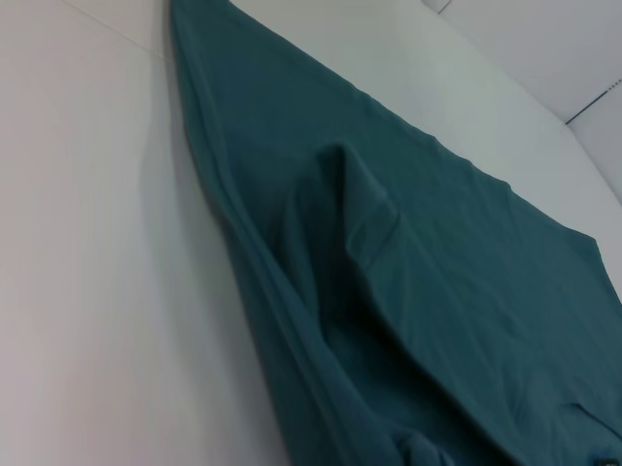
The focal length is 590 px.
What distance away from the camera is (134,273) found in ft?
0.74

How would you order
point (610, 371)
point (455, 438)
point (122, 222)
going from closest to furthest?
point (122, 222) < point (455, 438) < point (610, 371)

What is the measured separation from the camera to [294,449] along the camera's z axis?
0.23m

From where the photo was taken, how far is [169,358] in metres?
0.21

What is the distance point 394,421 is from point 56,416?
0.15 m

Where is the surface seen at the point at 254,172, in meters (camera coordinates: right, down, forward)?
(-0.027, -0.035, 0.316)

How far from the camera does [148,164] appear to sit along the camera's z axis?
268 mm

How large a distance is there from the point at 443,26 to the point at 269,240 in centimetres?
78.1

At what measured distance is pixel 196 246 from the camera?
257 millimetres

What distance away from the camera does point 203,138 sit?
1.002 ft

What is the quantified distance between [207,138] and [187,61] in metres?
0.06

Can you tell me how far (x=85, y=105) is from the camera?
10.40 inches

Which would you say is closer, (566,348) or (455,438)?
(455,438)

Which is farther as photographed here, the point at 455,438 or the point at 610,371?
the point at 610,371

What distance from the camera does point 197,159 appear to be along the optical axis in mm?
292

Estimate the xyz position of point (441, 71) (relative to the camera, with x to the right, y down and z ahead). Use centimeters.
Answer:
(17.5, -21.3, 76.1)

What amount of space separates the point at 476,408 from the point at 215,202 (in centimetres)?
17.3

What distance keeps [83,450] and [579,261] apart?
59.0 cm

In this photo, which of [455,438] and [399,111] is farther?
[399,111]

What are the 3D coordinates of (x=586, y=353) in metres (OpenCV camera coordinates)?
(0.227, 0.094, 0.482)

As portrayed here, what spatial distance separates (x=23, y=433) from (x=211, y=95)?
0.22m

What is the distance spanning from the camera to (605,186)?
1.05 m

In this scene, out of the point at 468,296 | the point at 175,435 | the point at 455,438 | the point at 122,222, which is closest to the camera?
the point at 175,435
